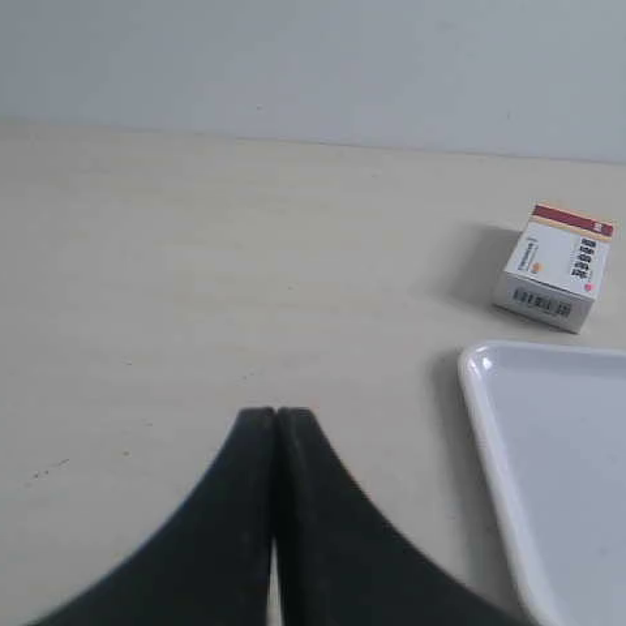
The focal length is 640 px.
Operator: Tell me whether the tray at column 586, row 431 sits left of the fingers. (Y/N)
Robot: N
Operator: How much farther forward along the tool axis is the tray than the fingertips? Give it in metres.
Robot: around 0.209 meters
